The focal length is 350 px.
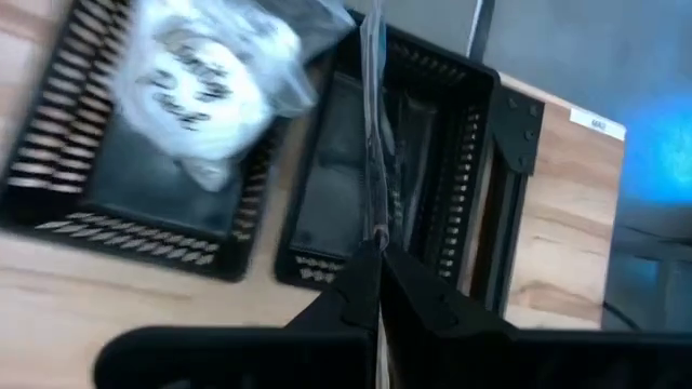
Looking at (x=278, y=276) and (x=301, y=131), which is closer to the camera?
(x=278, y=276)

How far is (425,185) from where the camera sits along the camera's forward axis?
25.0 centimetres

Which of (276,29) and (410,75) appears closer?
(276,29)

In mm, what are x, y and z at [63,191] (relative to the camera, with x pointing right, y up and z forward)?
(-150, 2, 185)

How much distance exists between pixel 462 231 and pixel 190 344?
0.205 meters

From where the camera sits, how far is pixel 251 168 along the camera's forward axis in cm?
22.0

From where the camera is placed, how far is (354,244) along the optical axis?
9.50 inches

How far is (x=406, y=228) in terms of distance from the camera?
0.244 m

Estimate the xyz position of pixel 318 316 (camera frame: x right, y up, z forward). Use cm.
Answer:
(-0.5, -2.1, 6.2)

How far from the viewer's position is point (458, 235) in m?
0.221

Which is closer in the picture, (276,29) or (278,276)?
(276,29)

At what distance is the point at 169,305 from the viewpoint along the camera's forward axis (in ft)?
0.694

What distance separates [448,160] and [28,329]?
0.267 meters

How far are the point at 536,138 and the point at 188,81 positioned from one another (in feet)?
0.795

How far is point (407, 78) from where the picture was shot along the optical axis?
9.31 inches

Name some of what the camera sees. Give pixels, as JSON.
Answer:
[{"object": "thin clear-wrapped stick", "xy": [375, 129]}]

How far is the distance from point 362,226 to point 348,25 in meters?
0.126

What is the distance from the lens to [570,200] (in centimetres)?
30.9
